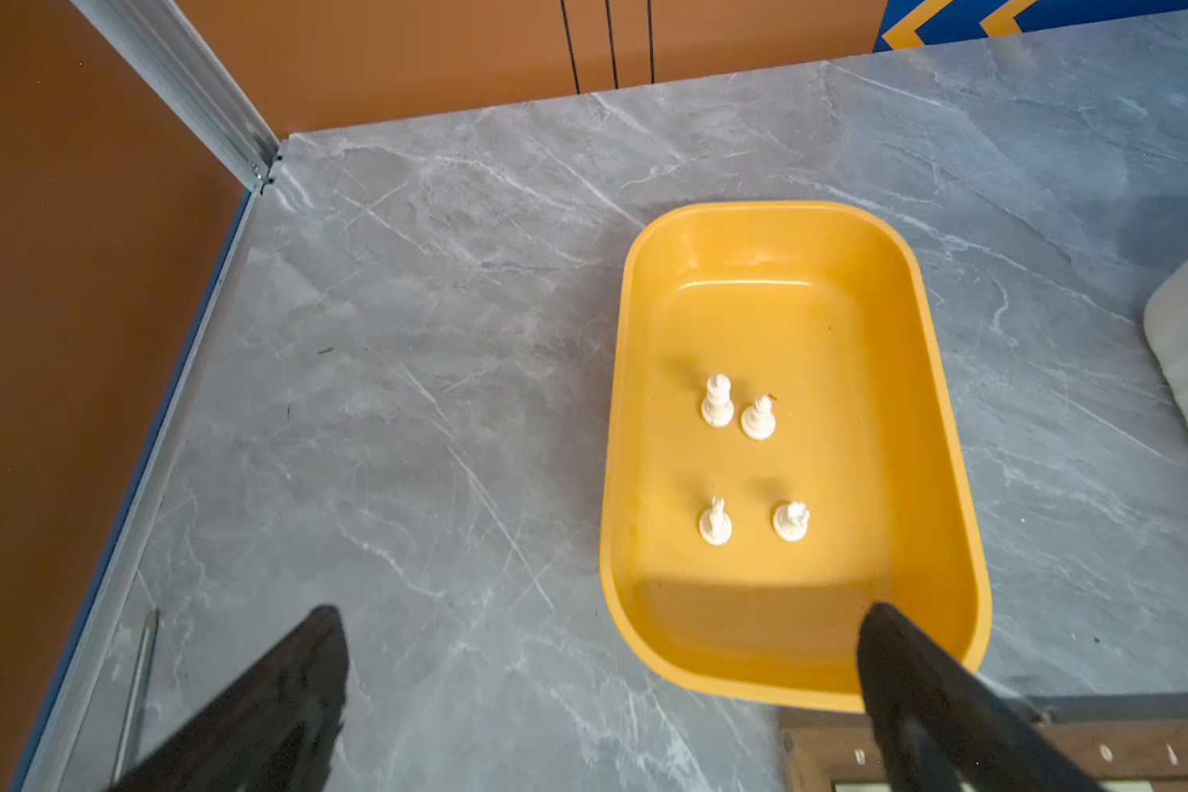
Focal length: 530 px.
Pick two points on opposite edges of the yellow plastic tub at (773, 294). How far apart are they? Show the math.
Physical size ≈ 24.4 cm
Edge pixels: (795, 202), (795, 705)
Size in the image = 705 − 202 = 503 px
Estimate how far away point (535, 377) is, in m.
0.367
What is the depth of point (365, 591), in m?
0.316
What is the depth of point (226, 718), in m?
0.069
